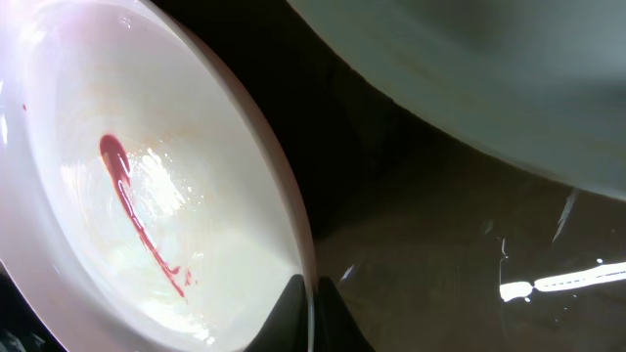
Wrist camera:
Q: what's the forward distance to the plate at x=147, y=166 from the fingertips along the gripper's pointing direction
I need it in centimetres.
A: 4.5cm from the fingertips.
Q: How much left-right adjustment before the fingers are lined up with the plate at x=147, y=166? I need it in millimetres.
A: 66mm to the left, more or less.
